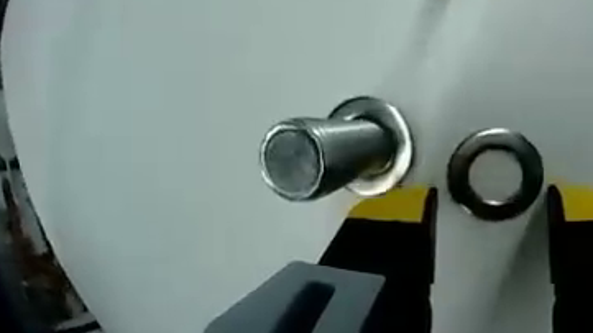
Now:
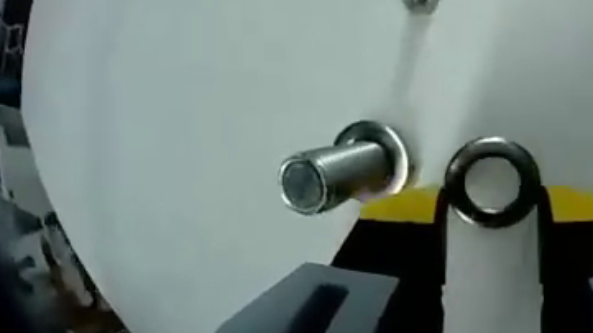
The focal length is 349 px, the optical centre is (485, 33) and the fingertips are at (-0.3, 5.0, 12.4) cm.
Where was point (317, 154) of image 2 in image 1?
[315, 123]
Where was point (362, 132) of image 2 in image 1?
[362, 109]
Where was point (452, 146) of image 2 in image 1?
[456, 136]
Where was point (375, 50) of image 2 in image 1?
[387, 19]
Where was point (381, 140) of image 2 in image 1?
[383, 121]
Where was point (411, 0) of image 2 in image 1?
out of view
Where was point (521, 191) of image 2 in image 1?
[523, 184]
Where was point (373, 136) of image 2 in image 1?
[374, 116]
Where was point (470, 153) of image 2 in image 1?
[475, 144]
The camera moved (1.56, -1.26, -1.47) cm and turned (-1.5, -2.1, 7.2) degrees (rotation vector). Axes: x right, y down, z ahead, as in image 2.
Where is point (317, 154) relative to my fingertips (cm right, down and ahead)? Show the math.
In image 1: (315, 123)
Lens distortion: too large to triangulate
Estimated depth ≈ 9.3 cm
Right of the camera ≈ -5.1 cm
Down from the camera ≈ 3.7 cm
Offset = (right, down, depth) - fingertips = (-5.1, 3.7, 9.3) - (-0.3, 5.0, 12.4) = (-4.8, -1.3, -3.1) cm
Between the fingers? maybe
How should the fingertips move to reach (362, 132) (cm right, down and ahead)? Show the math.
In image 1: (362, 109)
Lens distortion: too large to triangulate
Estimated depth ≈ 14.2 cm
Right of the camera ≈ -5.4 cm
Down from the camera ≈ 4.3 cm
Offset = (right, down, depth) - fingertips = (-5.4, 4.3, 14.2) - (-0.3, 5.0, 12.4) = (-5.1, -0.7, 1.8) cm
Between the fingers? no
